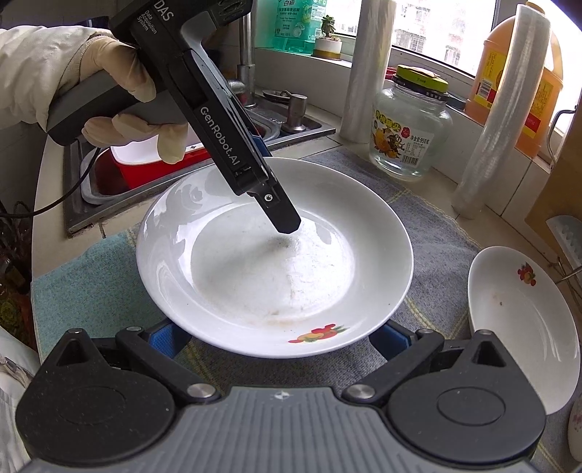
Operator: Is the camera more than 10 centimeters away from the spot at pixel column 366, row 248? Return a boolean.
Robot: true
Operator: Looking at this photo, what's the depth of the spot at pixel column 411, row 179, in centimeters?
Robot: 34.3 centimeters from the camera.
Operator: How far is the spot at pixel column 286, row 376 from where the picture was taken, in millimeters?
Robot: It's 163 millimeters away.
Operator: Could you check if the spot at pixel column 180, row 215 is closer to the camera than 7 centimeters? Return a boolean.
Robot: false
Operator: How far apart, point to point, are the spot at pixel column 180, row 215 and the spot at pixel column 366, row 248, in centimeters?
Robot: My estimate is 12.3 centimeters.
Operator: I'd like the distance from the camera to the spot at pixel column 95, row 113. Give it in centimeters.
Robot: Depth: 14.6 centimeters.
